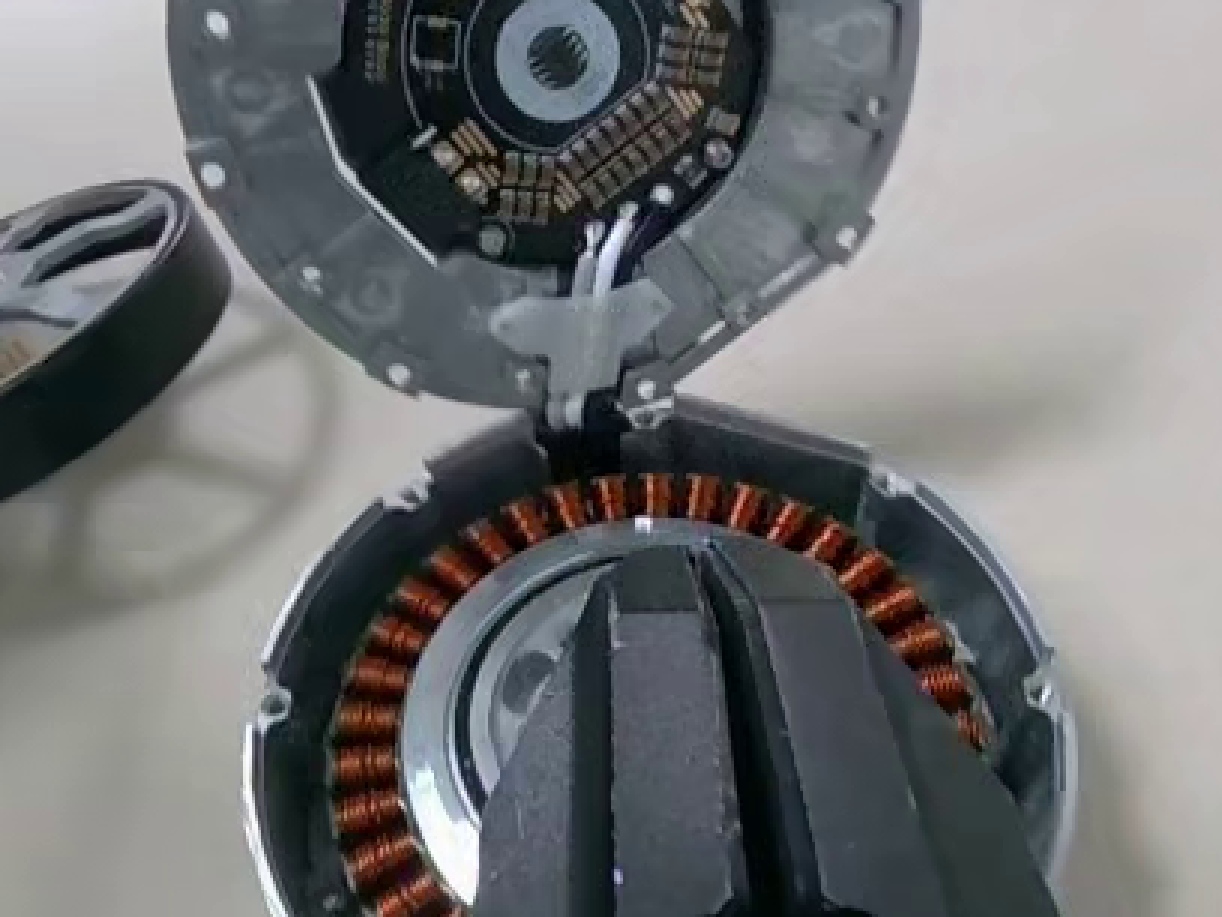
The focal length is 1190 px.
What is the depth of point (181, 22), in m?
0.129
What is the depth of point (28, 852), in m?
0.162
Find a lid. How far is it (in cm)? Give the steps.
Location: (546, 19)
Edges: (175, 77), (912, 77)
Span in the image = 912 - 175 = 737 px
Real span ≈ 8.8 cm
Depth = focal length * real span / span in the image = 1190 * 8.8 / 737 = 14.2 cm
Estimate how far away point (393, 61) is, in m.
0.137
